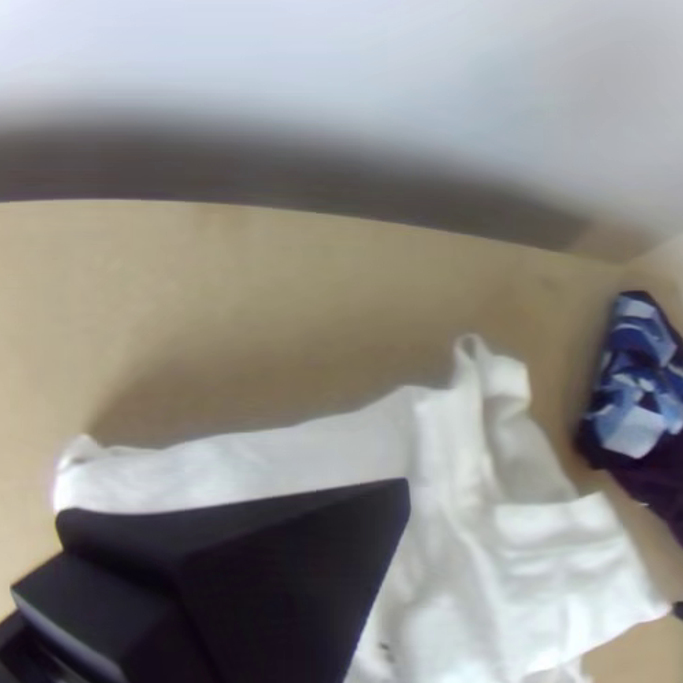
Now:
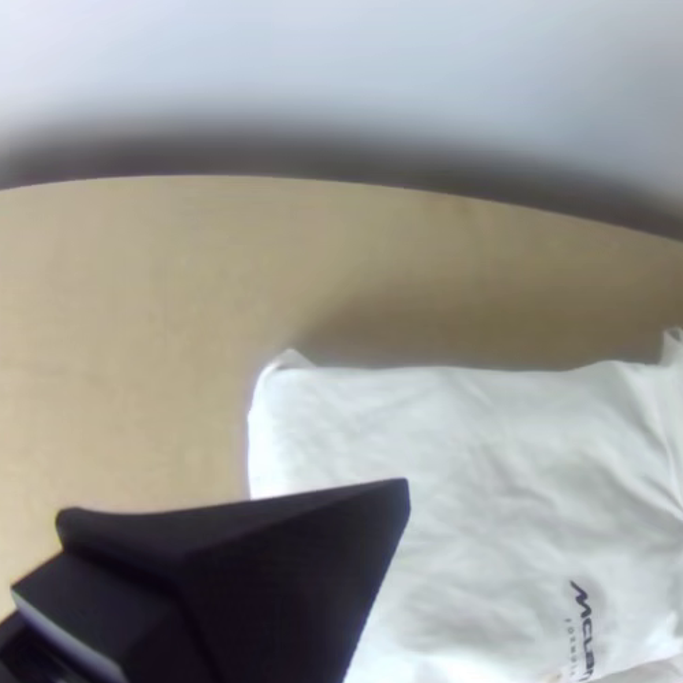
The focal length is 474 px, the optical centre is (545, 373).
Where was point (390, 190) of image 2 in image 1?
[159, 204]
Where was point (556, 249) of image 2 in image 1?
[346, 265]
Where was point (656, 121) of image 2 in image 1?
[507, 102]
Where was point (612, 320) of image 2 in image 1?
[407, 351]
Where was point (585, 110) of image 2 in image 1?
[421, 89]
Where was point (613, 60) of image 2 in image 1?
[456, 33]
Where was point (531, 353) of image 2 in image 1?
[297, 403]
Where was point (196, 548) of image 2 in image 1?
on the gripper
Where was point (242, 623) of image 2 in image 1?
on the gripper
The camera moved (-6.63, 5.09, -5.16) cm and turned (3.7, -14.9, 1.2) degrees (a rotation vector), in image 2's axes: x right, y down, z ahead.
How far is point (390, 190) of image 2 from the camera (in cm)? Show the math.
In image 1: (159, 204)
Lens distortion: too large to triangulate
Depth ≈ 32.2 cm
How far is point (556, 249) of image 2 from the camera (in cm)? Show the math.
In image 1: (346, 265)
Lens distortion: too large to triangulate
Depth ≈ 38.7 cm
